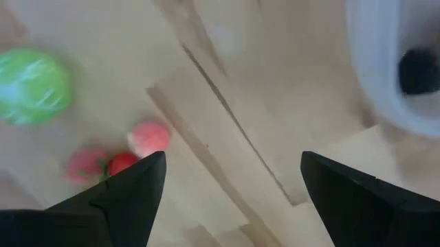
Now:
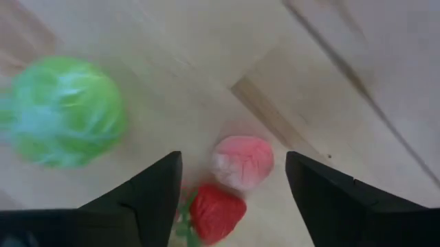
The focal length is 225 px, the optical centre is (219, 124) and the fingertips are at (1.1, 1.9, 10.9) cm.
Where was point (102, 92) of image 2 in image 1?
[53, 80]
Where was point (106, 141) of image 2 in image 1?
[53, 111]
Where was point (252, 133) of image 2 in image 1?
[157, 122]
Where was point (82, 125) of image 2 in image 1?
[36, 99]
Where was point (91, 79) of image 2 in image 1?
[46, 70]
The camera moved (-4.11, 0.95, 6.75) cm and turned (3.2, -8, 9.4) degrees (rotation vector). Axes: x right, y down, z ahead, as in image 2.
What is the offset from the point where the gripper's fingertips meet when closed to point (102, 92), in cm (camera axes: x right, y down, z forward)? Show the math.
Same point in image 1: (53, 80)
Lens distortion: small
With the camera's turn undone = (53, 80) rotated by (-3.2, 8, -9.4) degrees = (95, 119)
Disparity in y = 119 - 92 = 27 px
Pixels from centre = 119 - 124 = -5 px
Depth = (focal length · move down - pixels from centre · move ahead) / disparity = (225 · 0.95 - (-5) · 6.75) / 27 = (213.75 - (-33.75)) / 27 = 247.5 / 27 = 9.2 cm
Right of the camera = (x - centre x) · depth / focal length = (102 - 219) · 9.2 / 225 = -4.8 cm
Down from the camera = (y - centre y) · depth / focal length = (92 - 124) · 9.2 / 225 = -1.3 cm
From the fingertips = (right, down, depth) - fingertips = (-4.8, -1.3, 9.2) - (1.1, 1.9, 10.9) = (-5.9, -3.2, -1.7) cm
If I closed now, would that point be between the fingertips? no
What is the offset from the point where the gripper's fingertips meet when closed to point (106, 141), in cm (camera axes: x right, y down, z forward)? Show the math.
Same point in image 1: (53, 111)
Lens distortion: small
With the camera's turn undone = (53, 111) rotated by (-3.2, 8, -9.4) degrees = (98, 147)
Disparity in x = 98 - 106 = -8 px, too small to triangulate
Depth ≈ 10.0 cm
Right of the camera = (x - centre x) · depth / focal length = (106 - 219) · 10.0 / 225 = -5.0 cm
Down from the camera = (y - centre y) · depth / focal length = (141 - 124) · 10.0 / 225 = 0.8 cm
From the fingertips = (right, down, depth) - fingertips = (-5.0, 0.8, 10.0) - (1.1, 1.9, 10.9) = (-6.1, -1.1, -0.9) cm
If I closed now, would that point be between the fingertips? no
